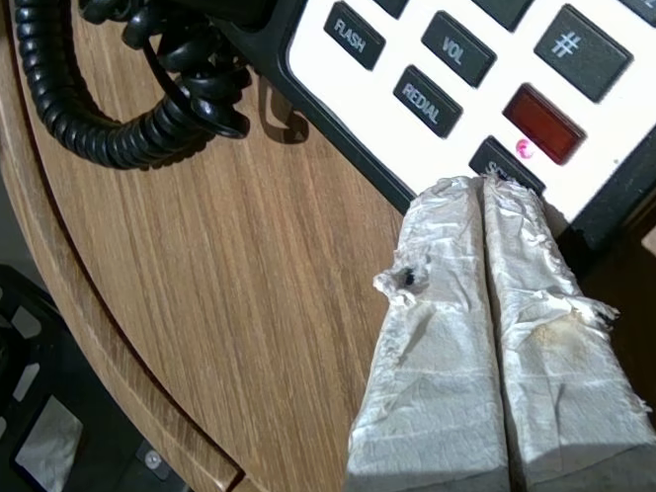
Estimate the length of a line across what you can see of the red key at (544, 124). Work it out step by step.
Physical size ~ 1.5 cm
Endpoints: (513, 96), (574, 152)
Apparent size = sqrt((574 - 513)**2 + (152 - 96)**2) = 83 px
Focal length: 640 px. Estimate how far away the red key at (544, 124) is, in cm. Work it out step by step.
Distance from the camera = focal length * physical size / apparent size = 640 * 1.5 / 83 = 11.6 cm
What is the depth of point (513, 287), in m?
0.095
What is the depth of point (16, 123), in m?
0.252
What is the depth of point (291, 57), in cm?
14.1
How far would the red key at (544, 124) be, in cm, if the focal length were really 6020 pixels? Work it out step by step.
Distance from the camera = focal length * physical size / apparent size = 6020 * 1.5 / 83 = 108.8 cm
